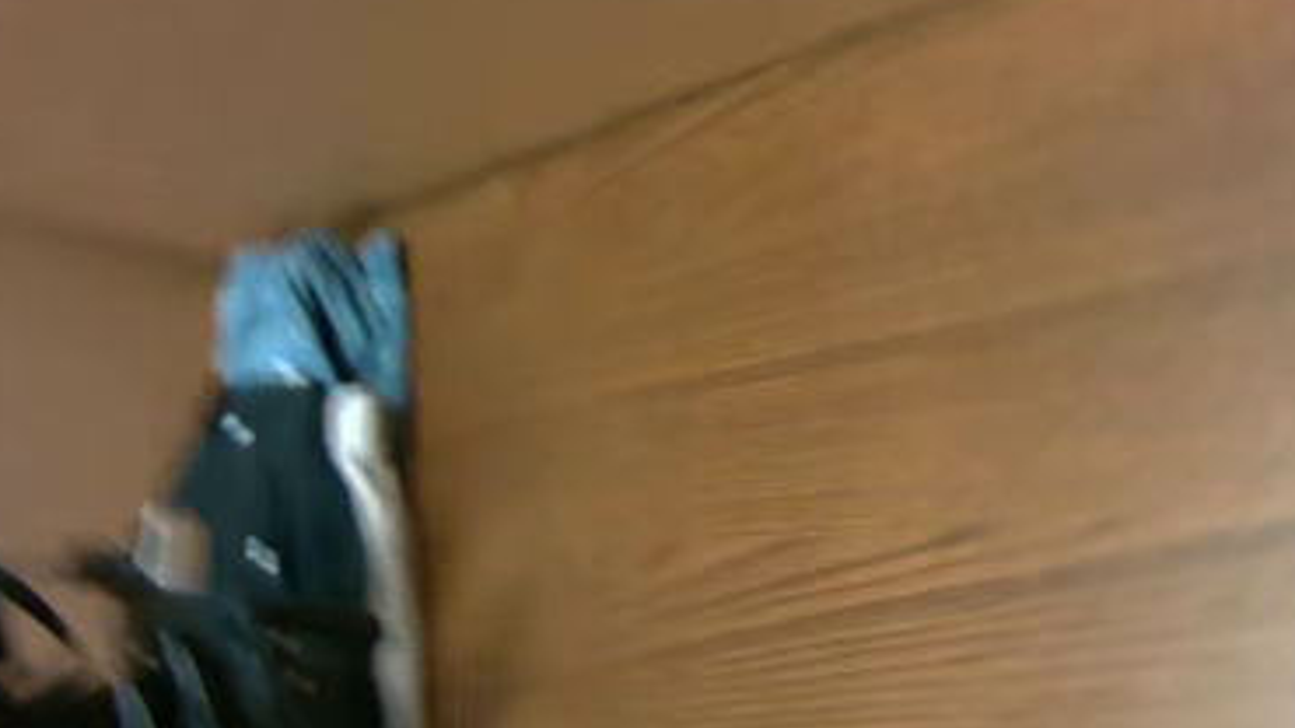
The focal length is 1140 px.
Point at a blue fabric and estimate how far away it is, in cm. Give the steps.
Location: (313, 295)
Opposite edges: (311, 232), (311, 383)
Size in pixels = 383 - 232 = 151 px
Actual size: about 10.5 cm
Distance from the camera = focal length * actual size / size in pixels = 1140 * 10.5 / 151 = 79.3 cm
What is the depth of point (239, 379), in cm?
84.8
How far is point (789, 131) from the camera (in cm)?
59.4
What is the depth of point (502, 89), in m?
0.637
